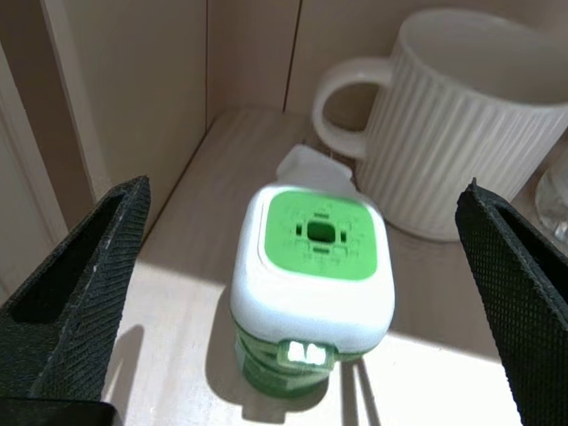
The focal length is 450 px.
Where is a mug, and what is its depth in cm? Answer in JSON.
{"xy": [467, 120], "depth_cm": 19.2}
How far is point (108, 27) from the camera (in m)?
0.152
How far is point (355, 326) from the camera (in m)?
0.129
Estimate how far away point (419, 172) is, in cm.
22.2
